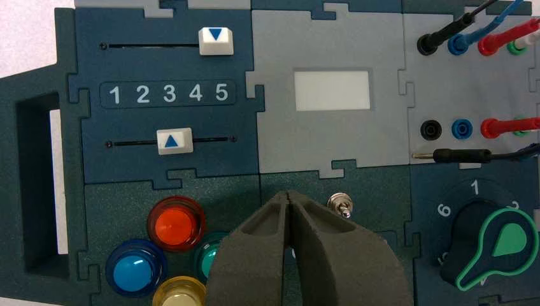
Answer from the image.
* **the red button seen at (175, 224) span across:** 3.1 centimetres.
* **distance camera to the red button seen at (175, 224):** 15.2 centimetres.
